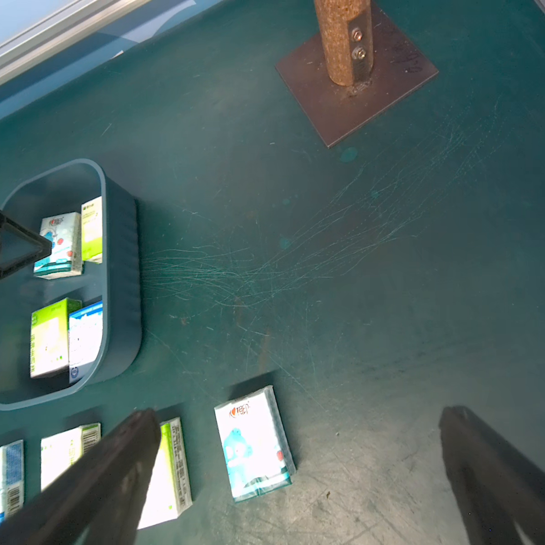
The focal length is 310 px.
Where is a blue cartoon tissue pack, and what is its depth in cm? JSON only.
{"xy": [261, 468], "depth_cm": 26.6}
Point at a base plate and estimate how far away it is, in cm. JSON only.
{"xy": [339, 108], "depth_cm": 36.8}
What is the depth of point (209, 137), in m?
0.409
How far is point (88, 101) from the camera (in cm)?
49.1
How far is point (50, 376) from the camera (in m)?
0.362
